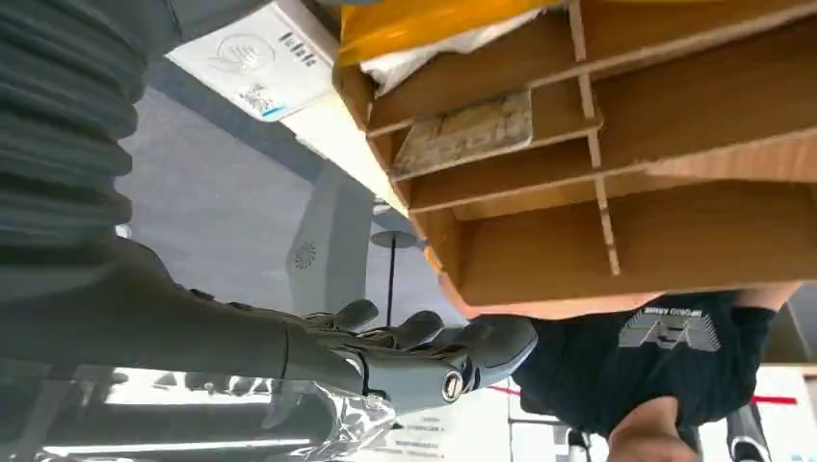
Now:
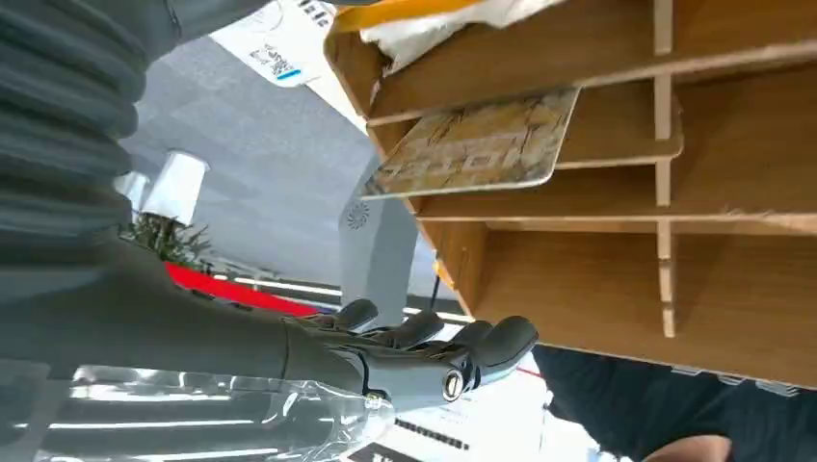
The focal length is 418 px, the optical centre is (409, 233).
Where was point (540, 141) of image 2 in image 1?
[516, 122]
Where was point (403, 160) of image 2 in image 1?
[414, 151]
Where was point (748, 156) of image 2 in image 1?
[644, 125]
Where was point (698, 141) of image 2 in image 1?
[610, 120]
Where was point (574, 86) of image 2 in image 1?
[526, 87]
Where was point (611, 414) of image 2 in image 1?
[576, 395]
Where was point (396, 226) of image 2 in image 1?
[346, 256]
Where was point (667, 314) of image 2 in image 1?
[611, 254]
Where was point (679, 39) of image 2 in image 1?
[589, 51]
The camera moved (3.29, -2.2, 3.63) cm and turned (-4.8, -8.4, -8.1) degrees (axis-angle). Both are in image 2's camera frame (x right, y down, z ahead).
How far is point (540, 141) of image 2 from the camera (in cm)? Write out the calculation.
Same point in image 1: (516, 122)
Lens distortion: small
Without the rotation = (516, 122) rotated by (4.8, 8.4, 8.1) degrees = (607, 99)
Parallax in x = 607 - 540 = 67 px
Pixels from centre = 607 - 409 = 198 px
Depth = (focal length · move right - pixels from centre · move ahead) / parallax = (418 · 3.29 - 198 · 3.63) / 67 = (1375.22 - 718.74) / 67 = 656.48 / 67 = 9.8 cm
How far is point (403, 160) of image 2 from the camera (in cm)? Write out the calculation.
Same point in image 1: (414, 151)
Lens distortion: small
Without the rotation = (414, 151) rotated by (4.8, 8.4, 8.1) degrees = (491, 118)
Parallax in x = 491 - 403 = 88 px
Pixels from centre = 491 - 409 = 82 px
Depth = (focal length · move right - pixels from centre · move ahead) / parallax = (418 · 3.29 - 82 · 3.63) / 88 = (1375.22 - 297.66) / 88 = 1077.56 / 88 = 12.2 cm
